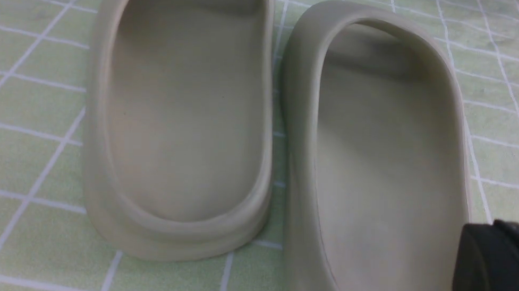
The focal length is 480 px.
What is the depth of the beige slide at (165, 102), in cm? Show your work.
Real span ≈ 8.6 cm
Edge pixels: (87, 101), (271, 104)
Apparent span = √((271 - 87)² + (104 - 101)²) = 184 px
Depth = focal length × real span / apparent span = 480 × 8.6 / 184 = 22.4 cm
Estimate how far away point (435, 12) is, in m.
0.450
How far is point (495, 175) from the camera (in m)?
0.310
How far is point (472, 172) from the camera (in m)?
0.306
